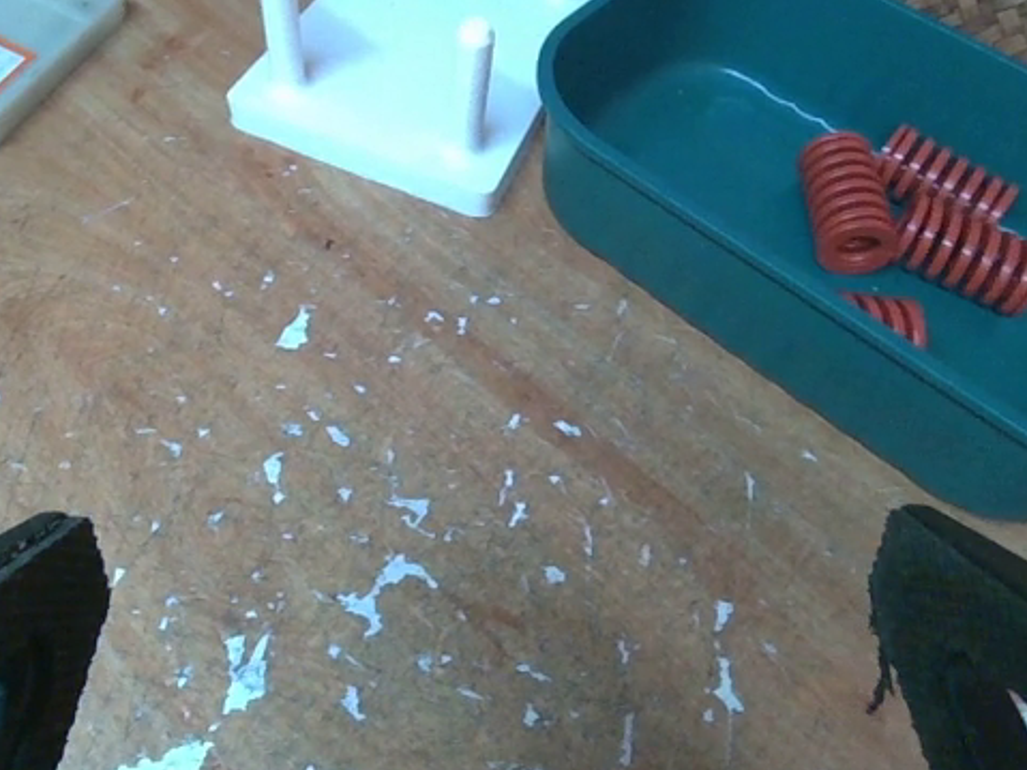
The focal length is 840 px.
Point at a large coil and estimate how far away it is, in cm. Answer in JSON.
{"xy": [845, 200], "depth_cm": 31.8}
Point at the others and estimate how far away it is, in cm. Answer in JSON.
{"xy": [970, 241], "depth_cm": 31.1}
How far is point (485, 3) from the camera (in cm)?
39.8
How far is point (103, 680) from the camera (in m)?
0.223
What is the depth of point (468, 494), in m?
0.265
